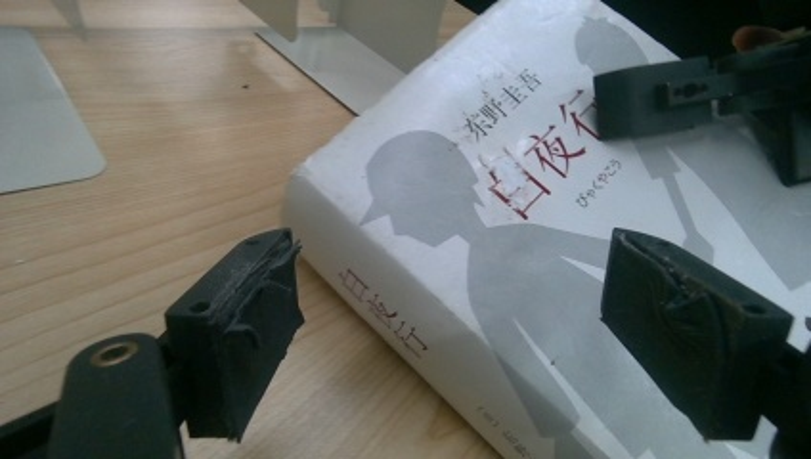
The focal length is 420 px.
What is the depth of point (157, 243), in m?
0.163
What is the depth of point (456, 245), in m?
0.135
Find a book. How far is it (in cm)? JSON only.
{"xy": [458, 205], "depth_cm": 14.2}
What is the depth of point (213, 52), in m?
0.277
